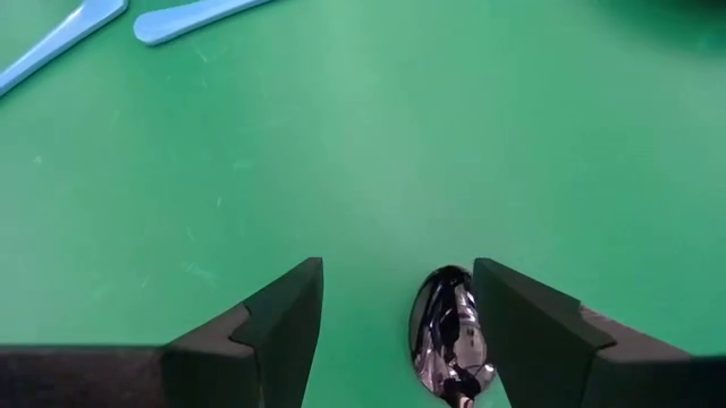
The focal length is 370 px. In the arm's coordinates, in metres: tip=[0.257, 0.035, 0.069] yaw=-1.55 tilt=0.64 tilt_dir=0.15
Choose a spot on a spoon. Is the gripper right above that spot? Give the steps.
Spoon: pixel (455, 370)
Spot straight below the gripper: (401, 284)
Error right in the image ≈ 0.022 m
Error up in the image ≈ -0.037 m
Image right, in the arm's axes = (cos(yaw), sin(yaw)) = (cos(-1.55), sin(-1.55)) = (0.021, -1.000)
Image up, in the arm's axes = (-sin(yaw), cos(yaw)) = (1.000, 0.021)
Move = error right · image right + error up · image up = 0.022 · (0.021, -1.000) + (-0.037) · (1.000, 0.021) = (-0.037, -0.023) m
New position = tip + move = (0.257, 0.035) + (-0.037, -0.023) = (0.220, 0.012) m
Length of the move = √((-0.037)² + (-0.023)²) = 0.044 m
Lined up (within 0.02 m)? 0.044 ≥ 0.02, so no
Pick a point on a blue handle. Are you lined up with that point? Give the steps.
Blue handle: pixel (66, 34)
Spot straight below the gripper: (401, 284)
Error right in the image ≈ -0.201 m
Error up in the image ≈ 0.151 m
Image right, in the arm's axes = (cos(yaw), sin(yaw)) = (cos(-1.55), sin(-1.55)) = (0.021, -1.000)
Image up, in the arm's axes = (-sin(yaw), cos(yaw)) = (1.000, 0.021)
Move = error right · image right + error up · image up = -0.201 · (0.021, -1.000) + 0.151 · (1.000, 0.021) = (0.147, 0.204) m
New position = tip + move = (0.257, 0.035) + (0.147, 0.204) = (0.404, 0.239) m
Length of the move = √(0.147² + 0.204²) = 0.251 m
Lined up (within 0.02 m)? 0.251 ≥ 0.02, so no
